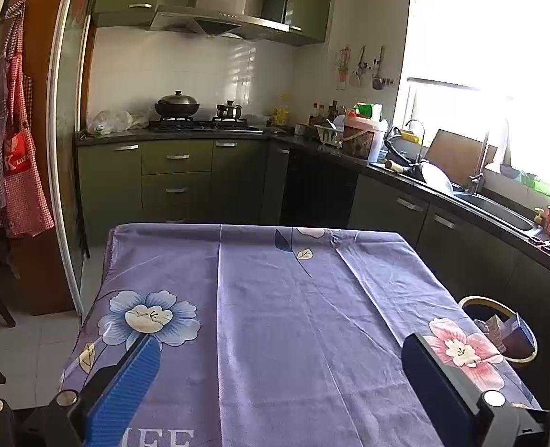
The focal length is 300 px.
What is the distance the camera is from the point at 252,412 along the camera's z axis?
24.8cm

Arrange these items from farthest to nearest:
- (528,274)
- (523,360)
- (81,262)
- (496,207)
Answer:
1. (81,262)
2. (496,207)
3. (528,274)
4. (523,360)

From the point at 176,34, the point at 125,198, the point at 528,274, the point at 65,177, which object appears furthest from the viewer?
the point at 176,34

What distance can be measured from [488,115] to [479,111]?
5.9 centimetres

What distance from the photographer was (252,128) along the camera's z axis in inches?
81.72

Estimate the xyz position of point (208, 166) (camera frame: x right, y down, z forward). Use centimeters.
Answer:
(-43.5, -37.8, 188.6)

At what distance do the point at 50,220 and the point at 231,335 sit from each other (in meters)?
1.076

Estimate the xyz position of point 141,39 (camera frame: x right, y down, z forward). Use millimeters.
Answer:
(-991, -1415, 1731)

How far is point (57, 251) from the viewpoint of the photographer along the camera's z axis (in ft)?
3.464

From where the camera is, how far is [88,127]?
159.1 centimetres

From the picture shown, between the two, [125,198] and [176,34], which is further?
[176,34]

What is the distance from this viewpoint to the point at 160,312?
36.6 centimetres

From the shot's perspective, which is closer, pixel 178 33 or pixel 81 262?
pixel 81 262

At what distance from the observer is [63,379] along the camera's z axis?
0.230 m

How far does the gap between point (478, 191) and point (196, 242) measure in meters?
1.340

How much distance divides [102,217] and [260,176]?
112.3 cm

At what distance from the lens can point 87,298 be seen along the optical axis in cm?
131.1

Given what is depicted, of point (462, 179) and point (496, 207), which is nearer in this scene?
point (496, 207)

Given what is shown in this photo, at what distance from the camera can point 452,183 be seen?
50.81 inches

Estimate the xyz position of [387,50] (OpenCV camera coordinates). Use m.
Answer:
(0.753, -1.207, 1.668)

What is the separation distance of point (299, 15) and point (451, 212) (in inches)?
74.73

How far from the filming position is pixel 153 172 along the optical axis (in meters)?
1.719

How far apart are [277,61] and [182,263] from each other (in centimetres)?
238.0
